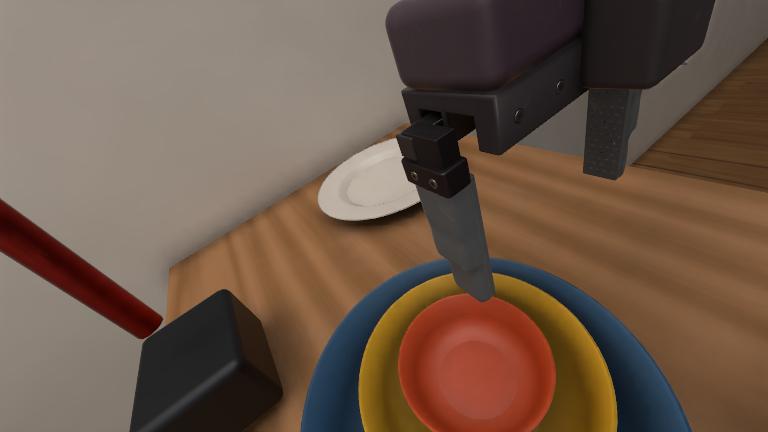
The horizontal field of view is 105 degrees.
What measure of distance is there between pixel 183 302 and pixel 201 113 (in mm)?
264

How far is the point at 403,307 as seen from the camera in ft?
0.694

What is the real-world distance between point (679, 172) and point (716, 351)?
1484 millimetres

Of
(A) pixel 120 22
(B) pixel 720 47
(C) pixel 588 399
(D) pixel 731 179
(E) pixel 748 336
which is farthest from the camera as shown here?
(B) pixel 720 47

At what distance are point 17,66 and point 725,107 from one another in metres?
2.352

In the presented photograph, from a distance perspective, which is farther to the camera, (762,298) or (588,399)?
(762,298)

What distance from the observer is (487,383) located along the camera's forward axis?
0.180 metres

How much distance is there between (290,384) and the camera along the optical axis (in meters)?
0.246

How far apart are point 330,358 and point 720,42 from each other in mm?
2203

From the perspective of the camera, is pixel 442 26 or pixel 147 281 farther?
pixel 147 281

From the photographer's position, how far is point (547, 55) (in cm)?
8.9

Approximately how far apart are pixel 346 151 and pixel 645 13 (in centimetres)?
51.4

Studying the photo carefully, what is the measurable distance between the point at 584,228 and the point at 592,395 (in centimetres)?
16.5

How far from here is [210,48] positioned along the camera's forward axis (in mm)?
403

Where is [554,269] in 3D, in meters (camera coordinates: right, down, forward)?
(0.143, 0.045, 0.246)

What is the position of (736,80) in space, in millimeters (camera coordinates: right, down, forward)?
(1856, -713, 1548)

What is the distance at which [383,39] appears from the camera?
0.526 m

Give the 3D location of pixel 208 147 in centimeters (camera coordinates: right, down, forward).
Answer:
(-26.5, -10.3, 44.4)

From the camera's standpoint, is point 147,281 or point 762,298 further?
point 147,281

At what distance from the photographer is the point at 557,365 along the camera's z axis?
0.571ft

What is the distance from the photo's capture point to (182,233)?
1.531 feet

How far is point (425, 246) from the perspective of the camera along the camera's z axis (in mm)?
318

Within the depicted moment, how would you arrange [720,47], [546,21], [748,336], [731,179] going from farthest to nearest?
[720,47]
[731,179]
[748,336]
[546,21]
